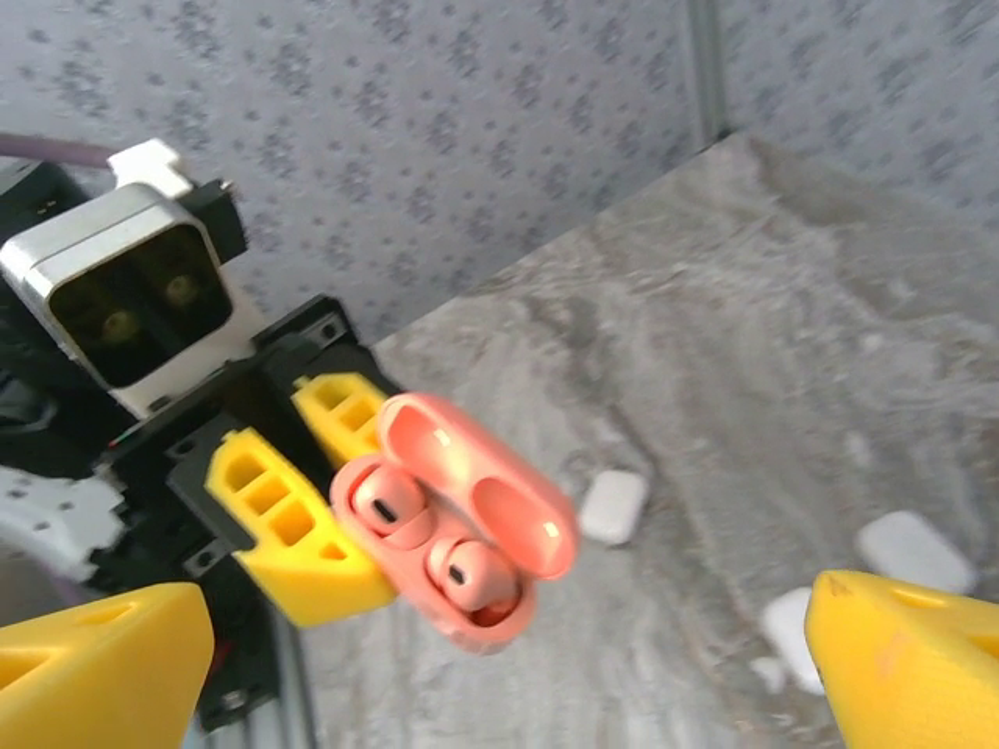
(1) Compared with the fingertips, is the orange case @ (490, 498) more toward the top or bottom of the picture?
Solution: The orange case @ (490, 498) is closer to the top edge than the fingertips.
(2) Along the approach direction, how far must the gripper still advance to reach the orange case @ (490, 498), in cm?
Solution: Looks like 4.9cm.
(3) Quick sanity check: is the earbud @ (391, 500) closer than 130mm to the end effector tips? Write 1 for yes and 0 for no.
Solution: 1
